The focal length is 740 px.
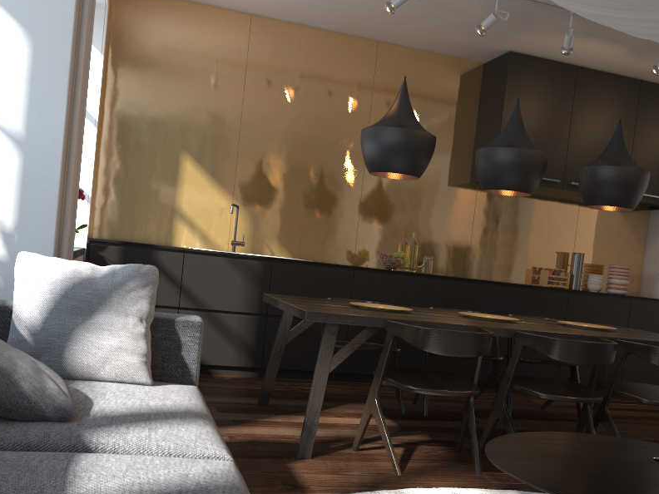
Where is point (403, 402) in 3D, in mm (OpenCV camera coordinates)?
(511, 1065, 4979)

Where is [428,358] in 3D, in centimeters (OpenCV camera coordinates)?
(64, 72, 469)

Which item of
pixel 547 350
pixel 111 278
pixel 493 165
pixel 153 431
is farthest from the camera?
pixel 493 165

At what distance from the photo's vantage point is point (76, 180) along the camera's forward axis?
3.84 m

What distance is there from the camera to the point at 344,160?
6.25 m

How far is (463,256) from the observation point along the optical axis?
656 centimetres

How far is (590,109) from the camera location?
6332mm

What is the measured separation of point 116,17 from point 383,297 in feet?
9.56

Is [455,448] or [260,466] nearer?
[260,466]

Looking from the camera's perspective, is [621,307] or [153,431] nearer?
[153,431]

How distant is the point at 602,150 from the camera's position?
6.37 m

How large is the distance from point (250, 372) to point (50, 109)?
9.42ft

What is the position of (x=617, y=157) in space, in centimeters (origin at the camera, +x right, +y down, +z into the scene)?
(170, -53, 431)

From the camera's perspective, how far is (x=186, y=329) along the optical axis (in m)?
2.73

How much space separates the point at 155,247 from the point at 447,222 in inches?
103

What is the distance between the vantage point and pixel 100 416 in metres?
1.98

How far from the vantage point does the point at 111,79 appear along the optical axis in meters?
5.76

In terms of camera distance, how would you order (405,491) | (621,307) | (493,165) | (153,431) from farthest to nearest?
(621,307) > (493,165) > (405,491) > (153,431)

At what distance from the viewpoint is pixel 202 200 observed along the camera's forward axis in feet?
19.5

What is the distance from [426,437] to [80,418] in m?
2.46

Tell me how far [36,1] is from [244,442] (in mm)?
2086

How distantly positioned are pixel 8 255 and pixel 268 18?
372 cm

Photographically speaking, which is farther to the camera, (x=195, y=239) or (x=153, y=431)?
(x=195, y=239)
